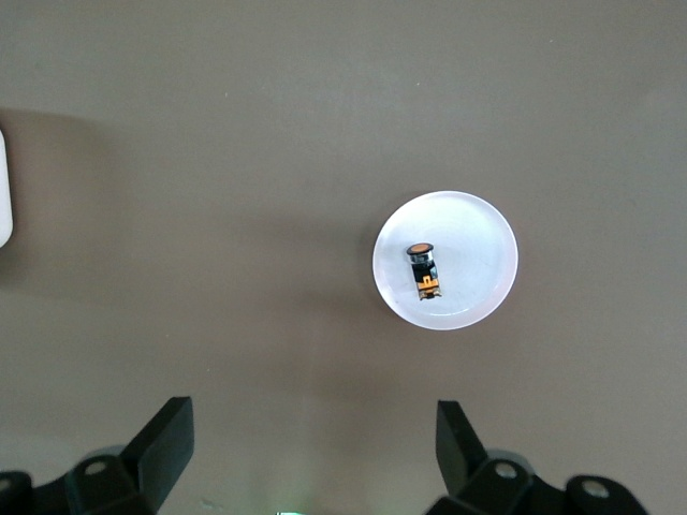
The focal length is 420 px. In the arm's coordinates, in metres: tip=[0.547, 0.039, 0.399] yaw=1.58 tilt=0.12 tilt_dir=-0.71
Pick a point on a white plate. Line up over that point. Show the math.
White plate: at (470, 236)
Going straight down, the gripper lands at: (359, 241)
Offset right in the picture ≈ 0.146 m
Offset up in the picture ≈ 0.010 m
Picture right, in the arm's axes = (cos(yaw), sin(yaw)) = (cos(1.58), sin(1.58)) = (-0.009, 1.000)
Picture up, in the arm's axes = (-sin(yaw), cos(yaw)) = (-1.000, -0.009)
Move = offset right × picture right + offset up × picture up = 0.146 × (-0.009, 1.000) + 0.010 × (-1.000, -0.009) = (-0.011, 0.146) m
Goal = tip + move = (0.547, 0.039) + (-0.011, 0.146) = (0.536, 0.185) m
Distance to move = √((-0.011)² + 0.146²) = 0.146 m
Lined up before the move (within 0.02 m)? 0.146 ≥ 0.02, so no
